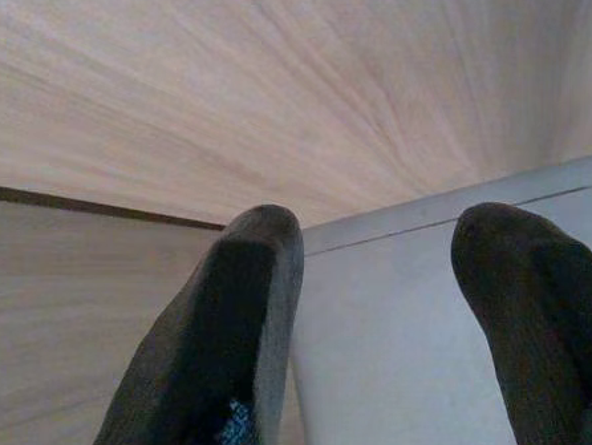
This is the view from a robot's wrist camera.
Find the distance between the surface at column 344, row 67 and the camera. (in cm) No need to be exact. Say it as you would aloud. Answer: Twenty-eight centimetres
Quick one: the surface at column 122, row 238 nearer the lens than the surface at column 25, row 267? Return a boolean. Answer: False
How far from the camera would you say the surface at column 380, row 444 is, in cm? No need to be exact. Say it as you would aloud. Answer: Seventy-five centimetres
What is the distance between the camera and the surface at column 588, row 319, in cm? No need to be exact. Say it as you would aloud. Answer: Six centimetres
